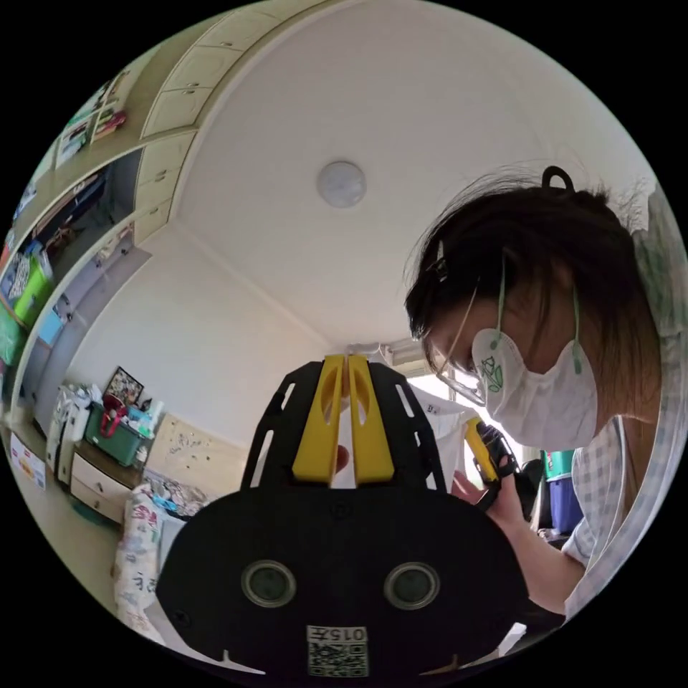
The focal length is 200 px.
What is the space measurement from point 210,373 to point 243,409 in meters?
0.62

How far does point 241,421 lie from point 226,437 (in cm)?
28.6

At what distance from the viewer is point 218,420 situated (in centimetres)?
204.0

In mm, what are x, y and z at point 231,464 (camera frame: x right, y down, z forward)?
(-1367, 1358, 1940)

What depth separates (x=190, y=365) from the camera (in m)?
1.95

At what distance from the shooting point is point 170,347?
1787 mm

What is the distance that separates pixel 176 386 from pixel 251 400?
98.9 centimetres

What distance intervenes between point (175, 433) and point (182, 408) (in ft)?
0.97

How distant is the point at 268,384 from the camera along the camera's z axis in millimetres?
2715

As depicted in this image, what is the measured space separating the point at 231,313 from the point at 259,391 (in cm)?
112.0

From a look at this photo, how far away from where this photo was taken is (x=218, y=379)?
217.9 cm

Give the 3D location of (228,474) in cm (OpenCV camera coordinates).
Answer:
(-137.4, 144.0, 185.1)

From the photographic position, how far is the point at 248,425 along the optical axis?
91.21 inches

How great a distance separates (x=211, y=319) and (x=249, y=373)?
0.89 meters

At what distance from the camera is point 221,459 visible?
1865 millimetres

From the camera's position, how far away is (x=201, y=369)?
2.03 m

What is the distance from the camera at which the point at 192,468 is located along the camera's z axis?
1.52 metres

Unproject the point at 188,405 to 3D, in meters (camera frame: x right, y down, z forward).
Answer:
(-1.772, 0.622, 1.799)
